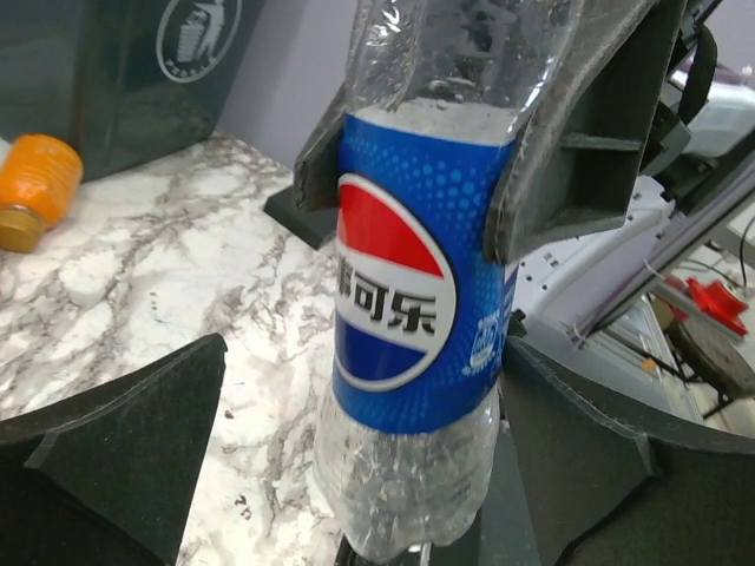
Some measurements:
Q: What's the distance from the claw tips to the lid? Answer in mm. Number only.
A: 422
